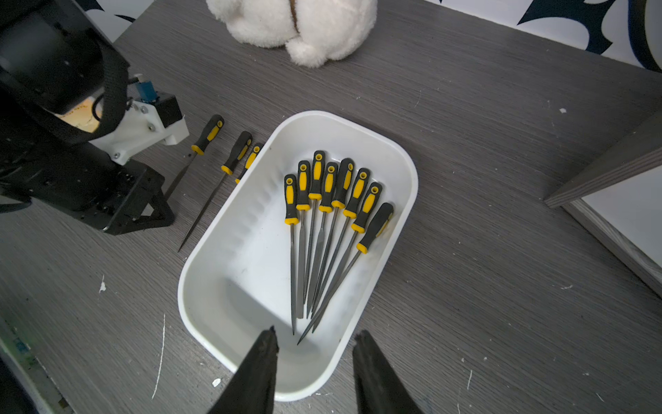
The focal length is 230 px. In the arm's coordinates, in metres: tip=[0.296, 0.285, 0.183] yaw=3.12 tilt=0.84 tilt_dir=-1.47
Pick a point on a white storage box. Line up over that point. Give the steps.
White storage box: pixel (233, 295)
Spot straight below the gripper: (340, 319)
Gap right in the image ≈ -0.122 m
Gap up in the image ≈ 0.021 m
Image right, in the arm's axes = (cos(yaw), sin(yaw)) = (cos(3.12), sin(3.12)) = (-1.000, 0.022)
Image up, in the arm's axes = (-sin(yaw), cos(yaw)) = (-0.022, -1.000)
Move = gap right × image right + gap up × image up = -0.122 × (-1.000, 0.022) + 0.021 × (-0.022, -1.000) = (0.122, -0.024) m
Target = tip + move = (0.296, 0.285) + (0.122, -0.024) = (0.418, 0.261) m
Distance to move = √(0.122² + (-0.024)²) = 0.124 m
Lined up before the move (within 0.02 m)? 0.124 ≥ 0.02, so no
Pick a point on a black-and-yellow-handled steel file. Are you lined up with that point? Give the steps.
Black-and-yellow-handled steel file: pixel (240, 147)
Spot straight below the gripper: (340, 319)
Gap right in the image ≈ -0.131 m
Gap up in the image ≈ 0.199 m
Image right, in the arm's axes = (cos(yaw), sin(yaw)) = (cos(3.12), sin(3.12)) = (-1.000, 0.022)
Image up, in the arm's axes = (-sin(yaw), cos(yaw)) = (-0.022, -1.000)
Move = gap right × image right + gap up × image up = -0.131 × (-1.000, 0.022) + 0.199 × (-0.022, -1.000) = (0.127, -0.202) m
Target = tip + move = (0.296, 0.285) + (0.127, -0.202) = (0.423, 0.083) m
Distance to move = √(0.127² + (-0.202)²) = 0.239 m
Lined up (within 0.02 m)? 0.239 ≥ 0.02, so no
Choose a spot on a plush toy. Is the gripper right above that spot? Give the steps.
Plush toy: pixel (320, 29)
Spot straight below the gripper: (340, 319)
Gap right in the image ≈ -0.014 m
Gap up in the image ≈ 0.323 m
Image right, in the arm's axes = (cos(yaw), sin(yaw)) = (cos(3.12), sin(3.12)) = (-1.000, 0.022)
Image up, in the arm's axes = (-sin(yaw), cos(yaw)) = (-0.022, -1.000)
Move = gap right × image right + gap up × image up = -0.014 × (-1.000, 0.022) + 0.323 × (-0.022, -1.000) = (0.007, -0.323) m
Target = tip + move = (0.296, 0.285) + (0.007, -0.323) = (0.303, -0.038) m
Distance to move = √(0.007² + (-0.323)²) = 0.323 m
Lined up (within 0.02 m)? 0.323 ≥ 0.02, so no
